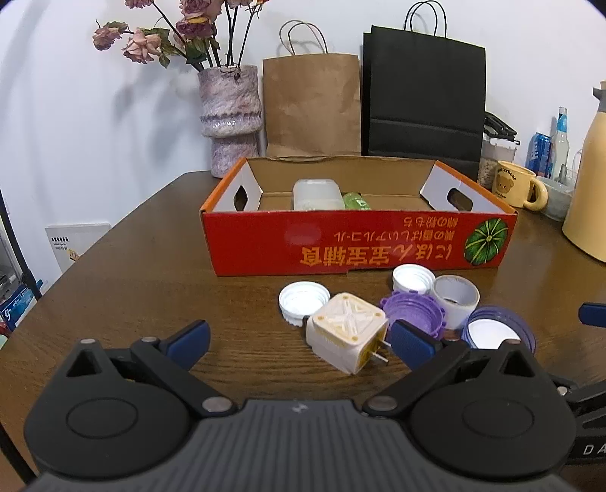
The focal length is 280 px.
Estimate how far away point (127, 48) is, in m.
0.33
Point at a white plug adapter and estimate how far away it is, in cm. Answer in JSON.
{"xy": [346, 332], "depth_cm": 17.2}
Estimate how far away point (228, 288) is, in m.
0.26
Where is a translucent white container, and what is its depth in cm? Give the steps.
Pixel: (317, 193)
Opposite edges: (292, 195), (341, 195)
Size in pixels = 341 − 292 = 49 px
Actual size ≈ 6.5 cm
Distance = focal length × actual size / size in pixels = 280 × 6.5 / 49 = 37.1 cm
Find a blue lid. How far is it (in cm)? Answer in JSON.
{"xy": [497, 330], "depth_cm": 19.5}
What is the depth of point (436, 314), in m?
0.20
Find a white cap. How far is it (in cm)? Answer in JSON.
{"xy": [304, 300], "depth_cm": 22.5}
